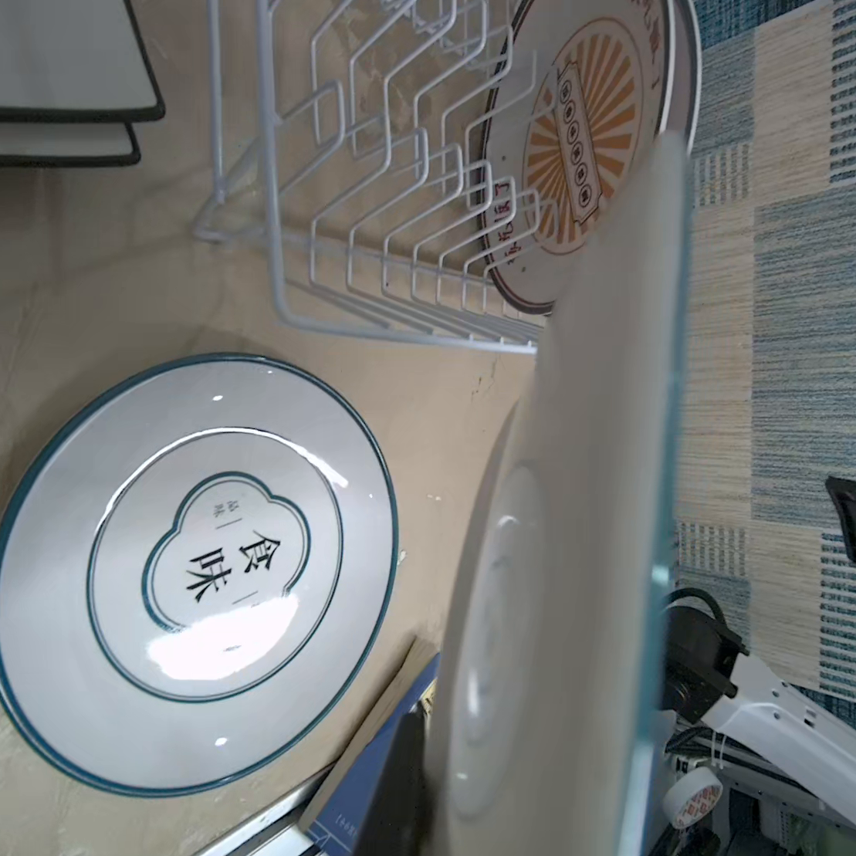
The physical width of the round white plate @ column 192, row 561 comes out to 19 centimetres.
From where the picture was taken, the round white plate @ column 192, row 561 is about 26 centimetres away.
